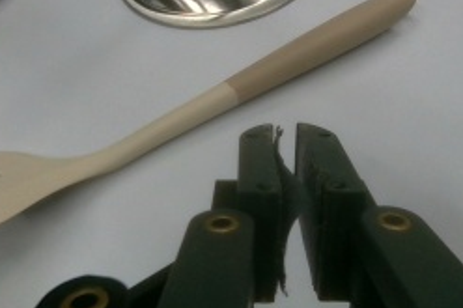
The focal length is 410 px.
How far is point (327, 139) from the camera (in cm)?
10.2
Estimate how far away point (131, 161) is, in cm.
20.4
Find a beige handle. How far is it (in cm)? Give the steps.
Pixel: (364, 21)
Edge pixels: (316, 29), (331, 59)
Size in the image = √((331 − 316)² + (59 − 29)²) = 34 px
Real size ≈ 1.8 cm
Depth = focal length × real size ÷ size in the image = 410 × 1.8 ÷ 34 = 21.7 cm
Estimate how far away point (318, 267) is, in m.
0.078
